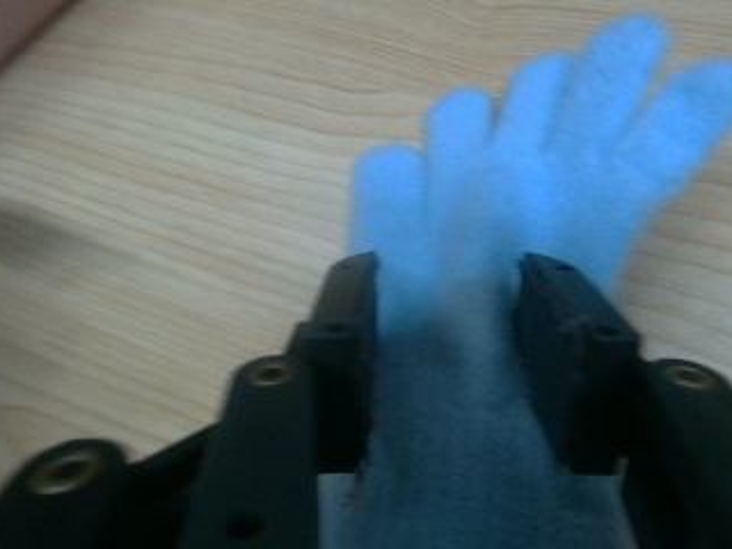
closest to lens, the fluffy light-blue glove seen at x=557, y=161 or the point at x=573, y=408: the point at x=573, y=408
the point at x=33, y=300 distance from lens: 15 cm
the point at x=115, y=374 depth from viewpoint: 13 cm
depth excess of the point at x=99, y=92 over the point at x=547, y=385: 11 cm
the fluffy light-blue glove seen at x=557, y=161–the point at x=33, y=300 distance: 14 cm
